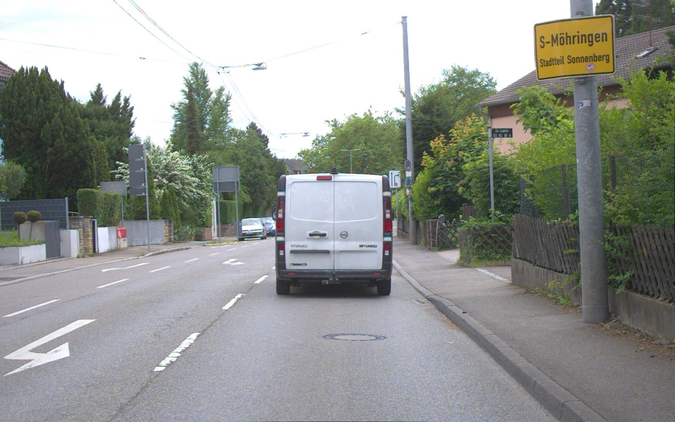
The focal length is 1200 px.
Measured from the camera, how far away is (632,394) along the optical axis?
27.6 ft

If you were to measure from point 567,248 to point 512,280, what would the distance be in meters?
5.24

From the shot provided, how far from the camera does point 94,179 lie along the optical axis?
1926 inches

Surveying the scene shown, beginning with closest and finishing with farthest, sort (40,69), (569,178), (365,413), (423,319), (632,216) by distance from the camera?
(365,413)
(632,216)
(423,319)
(569,178)
(40,69)

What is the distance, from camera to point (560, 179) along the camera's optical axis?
55.9ft

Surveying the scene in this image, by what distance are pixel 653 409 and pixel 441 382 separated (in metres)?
2.58

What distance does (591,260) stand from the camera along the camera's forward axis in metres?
14.1

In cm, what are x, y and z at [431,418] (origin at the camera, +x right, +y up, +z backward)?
(65, -143, -818)

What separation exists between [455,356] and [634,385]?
299cm

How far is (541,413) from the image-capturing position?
846 cm

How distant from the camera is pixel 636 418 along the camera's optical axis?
24.7 ft

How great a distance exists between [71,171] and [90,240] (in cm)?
781

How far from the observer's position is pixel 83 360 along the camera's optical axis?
11.3m

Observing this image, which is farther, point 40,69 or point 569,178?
point 40,69

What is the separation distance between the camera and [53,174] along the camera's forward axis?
48.6 metres

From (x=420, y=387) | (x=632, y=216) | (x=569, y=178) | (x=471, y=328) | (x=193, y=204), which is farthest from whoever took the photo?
(x=193, y=204)

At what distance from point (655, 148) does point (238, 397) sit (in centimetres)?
797

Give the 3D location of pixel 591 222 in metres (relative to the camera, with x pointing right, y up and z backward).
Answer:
(3.04, -0.19, -14.32)

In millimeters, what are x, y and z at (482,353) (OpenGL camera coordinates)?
(1445, -1425, -11798)

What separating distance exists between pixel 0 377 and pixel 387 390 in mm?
3436

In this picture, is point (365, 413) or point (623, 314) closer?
point (365, 413)

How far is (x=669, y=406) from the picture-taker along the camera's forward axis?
7841 millimetres
